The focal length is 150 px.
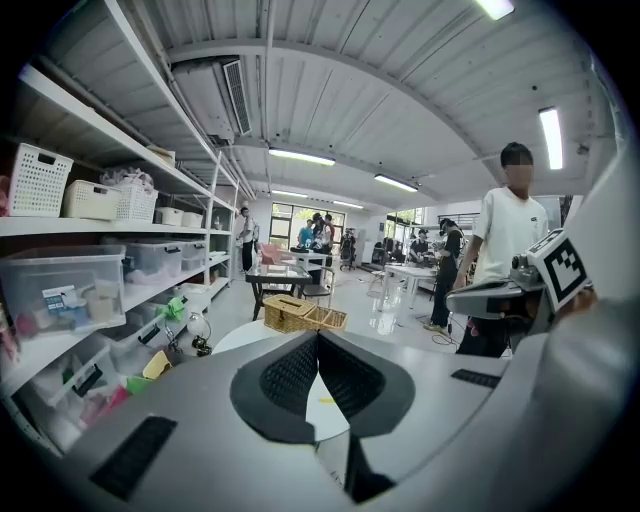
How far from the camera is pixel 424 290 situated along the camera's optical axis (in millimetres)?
3608

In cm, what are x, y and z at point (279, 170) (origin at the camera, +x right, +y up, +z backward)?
(-105.4, 245.9, -381.5)

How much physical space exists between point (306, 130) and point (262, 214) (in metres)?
3.265

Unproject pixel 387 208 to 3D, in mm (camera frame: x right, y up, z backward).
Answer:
(2460, 1760, -4900)

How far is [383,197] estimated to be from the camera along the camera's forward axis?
480.4cm

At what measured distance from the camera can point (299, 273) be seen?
1.567 meters

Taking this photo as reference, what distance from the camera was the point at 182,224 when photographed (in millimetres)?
1140

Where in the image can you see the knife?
[326,400]

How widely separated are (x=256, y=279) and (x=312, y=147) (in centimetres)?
283.3

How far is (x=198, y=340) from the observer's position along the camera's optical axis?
1064 mm

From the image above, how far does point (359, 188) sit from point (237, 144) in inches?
139.81

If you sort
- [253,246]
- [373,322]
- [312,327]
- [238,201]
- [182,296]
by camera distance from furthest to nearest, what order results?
[238,201], [253,246], [373,322], [182,296], [312,327]

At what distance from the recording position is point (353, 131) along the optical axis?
80.42 inches

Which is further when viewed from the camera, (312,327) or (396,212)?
(396,212)

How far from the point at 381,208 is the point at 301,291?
15.387 feet

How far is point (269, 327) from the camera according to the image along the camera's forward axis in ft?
1.768

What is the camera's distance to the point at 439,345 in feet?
4.484

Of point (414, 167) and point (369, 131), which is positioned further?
point (414, 167)
